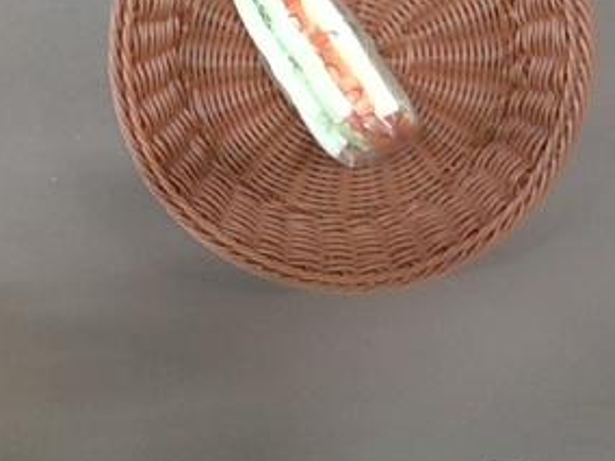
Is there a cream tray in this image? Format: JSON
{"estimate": false}
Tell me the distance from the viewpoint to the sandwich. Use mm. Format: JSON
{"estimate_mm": 460}
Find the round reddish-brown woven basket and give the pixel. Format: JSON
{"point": [481, 182]}
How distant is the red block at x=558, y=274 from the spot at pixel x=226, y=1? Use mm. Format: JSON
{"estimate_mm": null}
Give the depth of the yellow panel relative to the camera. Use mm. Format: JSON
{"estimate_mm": null}
